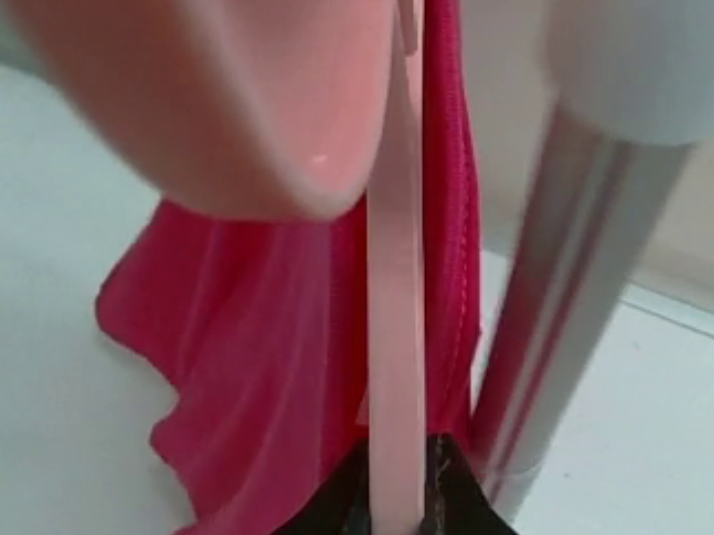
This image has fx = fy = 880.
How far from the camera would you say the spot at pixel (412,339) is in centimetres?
around 11.7cm
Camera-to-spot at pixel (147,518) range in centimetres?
around 63.4cm
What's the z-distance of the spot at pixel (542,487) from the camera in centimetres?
around 65.7cm
